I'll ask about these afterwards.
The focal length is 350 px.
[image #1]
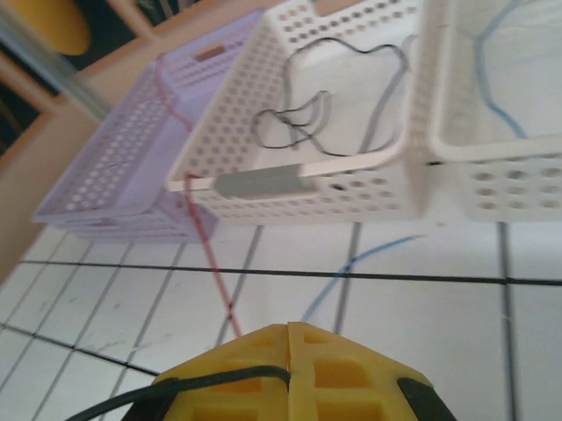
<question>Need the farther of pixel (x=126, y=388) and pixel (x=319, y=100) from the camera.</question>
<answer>Pixel (x=319, y=100)</answer>
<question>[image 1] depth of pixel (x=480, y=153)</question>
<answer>Roughly 17 cm</answer>
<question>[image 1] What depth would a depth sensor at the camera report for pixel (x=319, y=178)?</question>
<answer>Roughly 22 cm</answer>
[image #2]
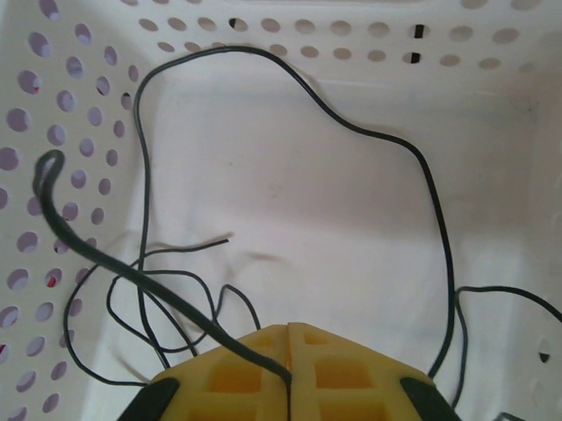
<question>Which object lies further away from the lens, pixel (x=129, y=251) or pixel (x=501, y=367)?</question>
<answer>Pixel (x=129, y=251)</answer>
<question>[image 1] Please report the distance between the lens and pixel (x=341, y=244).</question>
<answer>Roughly 28 cm</answer>
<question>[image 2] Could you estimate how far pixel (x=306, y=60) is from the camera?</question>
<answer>Roughly 16 cm</answer>
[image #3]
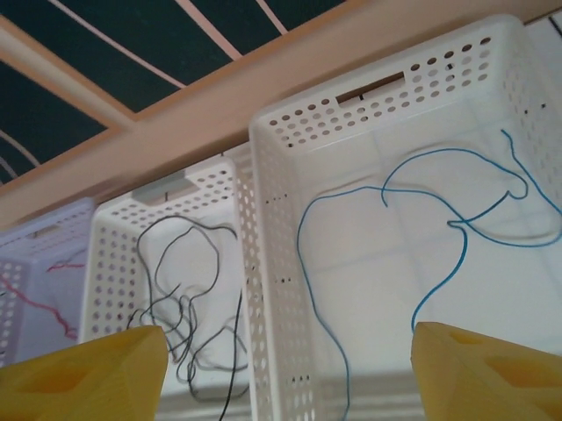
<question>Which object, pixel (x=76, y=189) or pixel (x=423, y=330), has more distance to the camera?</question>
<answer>Pixel (x=76, y=189)</answer>
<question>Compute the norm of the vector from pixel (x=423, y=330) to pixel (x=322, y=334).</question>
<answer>Roughly 27 cm</answer>
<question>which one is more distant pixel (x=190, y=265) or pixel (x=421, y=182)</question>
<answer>Pixel (x=190, y=265)</answer>
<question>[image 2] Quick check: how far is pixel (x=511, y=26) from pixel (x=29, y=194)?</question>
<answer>Roughly 19 cm</answer>
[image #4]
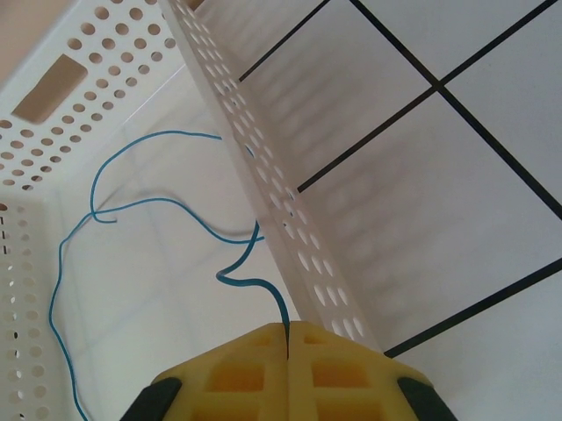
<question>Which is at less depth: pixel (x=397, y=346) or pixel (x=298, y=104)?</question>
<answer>Pixel (x=397, y=346)</answer>
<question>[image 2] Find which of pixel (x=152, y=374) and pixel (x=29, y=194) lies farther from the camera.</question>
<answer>Pixel (x=152, y=374)</answer>
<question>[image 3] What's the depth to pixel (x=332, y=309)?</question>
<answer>Roughly 35 cm</answer>
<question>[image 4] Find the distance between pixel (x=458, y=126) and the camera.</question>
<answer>Roughly 17 cm</answer>
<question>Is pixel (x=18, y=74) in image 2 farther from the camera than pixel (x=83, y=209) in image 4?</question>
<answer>No</answer>
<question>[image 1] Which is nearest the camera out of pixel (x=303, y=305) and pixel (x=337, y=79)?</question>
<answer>Pixel (x=303, y=305)</answer>
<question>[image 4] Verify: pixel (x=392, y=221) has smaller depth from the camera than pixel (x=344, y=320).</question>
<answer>No</answer>
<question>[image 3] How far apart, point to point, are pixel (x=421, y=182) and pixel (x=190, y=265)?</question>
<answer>Roughly 29 cm</answer>
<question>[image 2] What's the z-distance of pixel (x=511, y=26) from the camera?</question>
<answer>Roughly 12 cm</answer>
